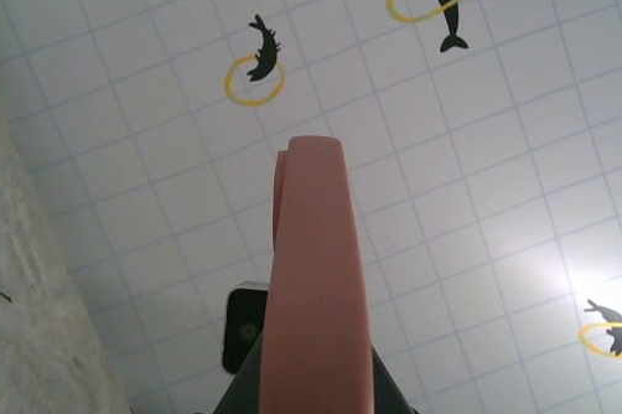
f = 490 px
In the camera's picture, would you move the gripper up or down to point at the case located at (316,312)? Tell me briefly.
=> Looks like up.
